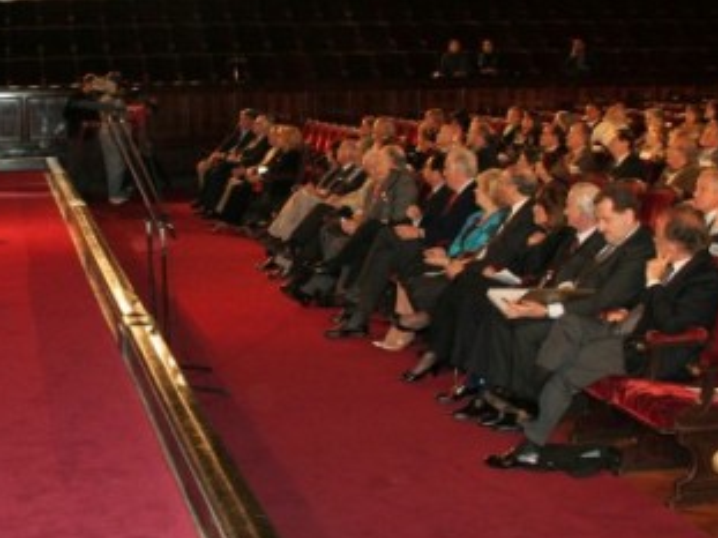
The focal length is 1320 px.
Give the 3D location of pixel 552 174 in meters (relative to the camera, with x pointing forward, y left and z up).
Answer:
(7.61, -1.10, 0.54)

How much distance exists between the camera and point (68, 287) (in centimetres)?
631

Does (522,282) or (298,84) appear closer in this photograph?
(522,282)

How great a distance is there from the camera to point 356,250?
7749 mm

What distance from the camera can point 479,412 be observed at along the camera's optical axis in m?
5.50

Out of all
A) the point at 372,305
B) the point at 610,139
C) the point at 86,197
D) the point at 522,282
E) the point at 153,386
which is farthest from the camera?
the point at 86,197

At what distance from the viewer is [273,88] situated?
15.1 meters

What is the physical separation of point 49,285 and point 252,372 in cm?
109

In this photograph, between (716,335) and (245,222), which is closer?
(716,335)

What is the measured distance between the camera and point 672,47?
17.5 metres

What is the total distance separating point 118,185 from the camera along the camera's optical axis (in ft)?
42.6

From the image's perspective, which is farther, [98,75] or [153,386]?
[98,75]

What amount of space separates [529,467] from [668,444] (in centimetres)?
54

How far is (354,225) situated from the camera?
7.87 meters

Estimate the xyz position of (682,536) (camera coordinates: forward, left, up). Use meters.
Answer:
(4.23, -1.00, -0.83)

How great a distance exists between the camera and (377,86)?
15.4 metres

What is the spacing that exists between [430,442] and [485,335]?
1.92 ft

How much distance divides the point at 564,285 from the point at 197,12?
12149mm

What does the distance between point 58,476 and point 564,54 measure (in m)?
14.4

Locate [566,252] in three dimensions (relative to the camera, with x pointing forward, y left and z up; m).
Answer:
(6.04, -0.93, 0.07)

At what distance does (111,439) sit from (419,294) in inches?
117

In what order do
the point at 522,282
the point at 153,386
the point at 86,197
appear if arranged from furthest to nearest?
the point at 86,197, the point at 522,282, the point at 153,386

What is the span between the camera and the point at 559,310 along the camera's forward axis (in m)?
5.21
